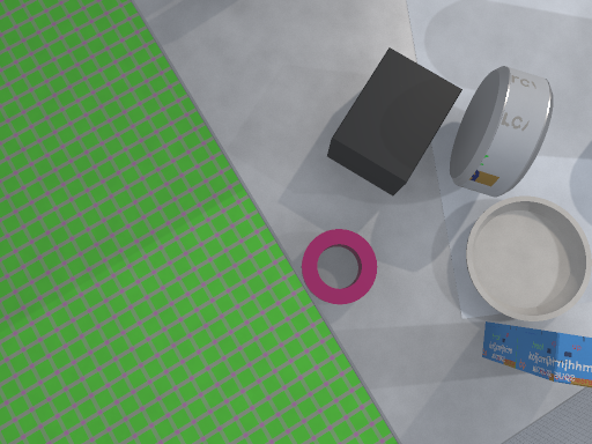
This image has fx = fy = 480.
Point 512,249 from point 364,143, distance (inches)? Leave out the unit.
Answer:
5.6
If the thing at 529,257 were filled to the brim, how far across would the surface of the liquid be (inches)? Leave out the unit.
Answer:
3.3
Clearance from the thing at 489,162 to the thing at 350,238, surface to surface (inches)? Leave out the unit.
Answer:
2.9
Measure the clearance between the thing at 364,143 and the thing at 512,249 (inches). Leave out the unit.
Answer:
2.4
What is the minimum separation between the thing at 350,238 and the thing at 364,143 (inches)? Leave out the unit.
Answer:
1.7
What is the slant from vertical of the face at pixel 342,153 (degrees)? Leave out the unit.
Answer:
0
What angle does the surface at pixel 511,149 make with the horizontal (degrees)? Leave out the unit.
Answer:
34
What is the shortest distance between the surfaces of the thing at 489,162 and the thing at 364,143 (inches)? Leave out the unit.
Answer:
0.5
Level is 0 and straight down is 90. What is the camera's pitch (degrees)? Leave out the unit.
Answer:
82
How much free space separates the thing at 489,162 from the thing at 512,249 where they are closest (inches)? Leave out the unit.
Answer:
0.4
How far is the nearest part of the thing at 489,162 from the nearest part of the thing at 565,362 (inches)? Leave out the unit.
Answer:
3.4
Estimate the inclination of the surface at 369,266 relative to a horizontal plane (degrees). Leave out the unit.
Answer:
0
